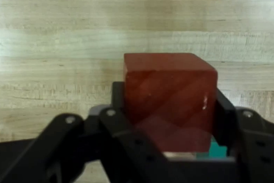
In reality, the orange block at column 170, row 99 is 5.0 cm wide.
